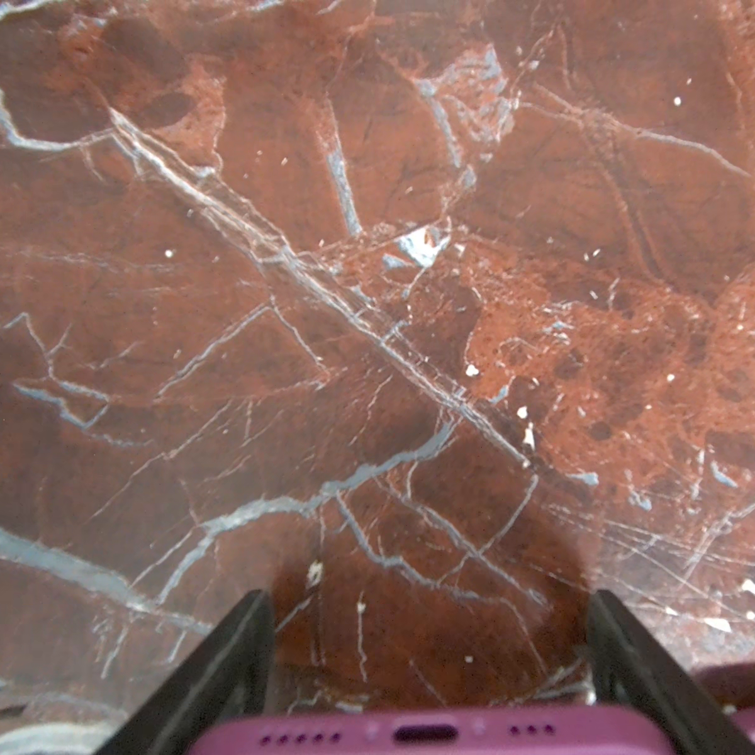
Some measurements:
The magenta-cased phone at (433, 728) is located four centimetres from the end effector's fingertips.
